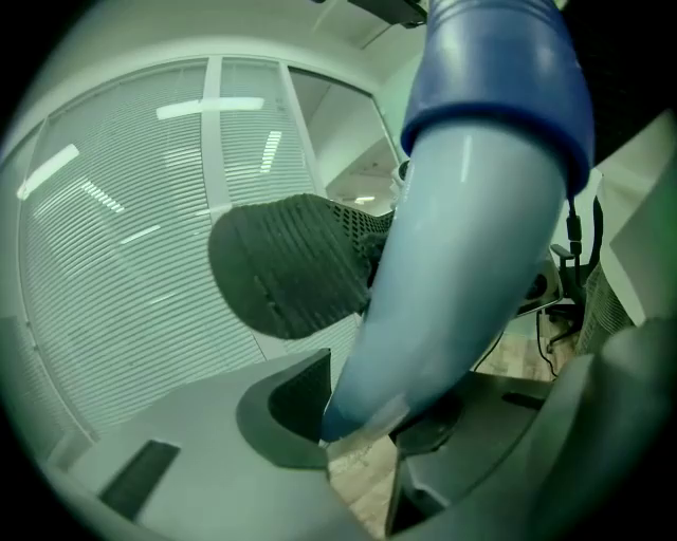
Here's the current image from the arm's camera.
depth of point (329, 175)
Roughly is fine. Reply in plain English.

I'd say 273 centimetres.

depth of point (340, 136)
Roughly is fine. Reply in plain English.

I'd say 213 centimetres.

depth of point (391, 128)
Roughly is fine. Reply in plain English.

I'd say 117 centimetres.

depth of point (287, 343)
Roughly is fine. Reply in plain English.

I'd say 65 centimetres.

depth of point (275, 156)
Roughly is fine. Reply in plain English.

I'd say 63 centimetres.

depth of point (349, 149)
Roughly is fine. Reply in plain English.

I'd say 214 centimetres.

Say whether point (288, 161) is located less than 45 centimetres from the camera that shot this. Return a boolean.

false

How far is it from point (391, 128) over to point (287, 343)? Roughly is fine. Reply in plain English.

Looks like 188 centimetres.

